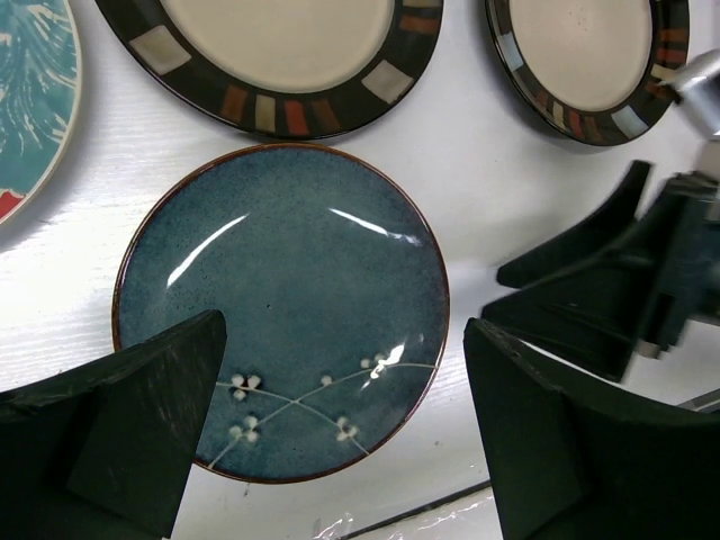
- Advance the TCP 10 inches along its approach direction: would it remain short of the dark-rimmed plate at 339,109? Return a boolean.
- False
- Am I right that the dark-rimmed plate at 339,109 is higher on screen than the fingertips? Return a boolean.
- True
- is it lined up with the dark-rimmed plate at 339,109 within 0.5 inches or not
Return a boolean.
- False
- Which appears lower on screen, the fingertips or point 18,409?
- Point 18,409
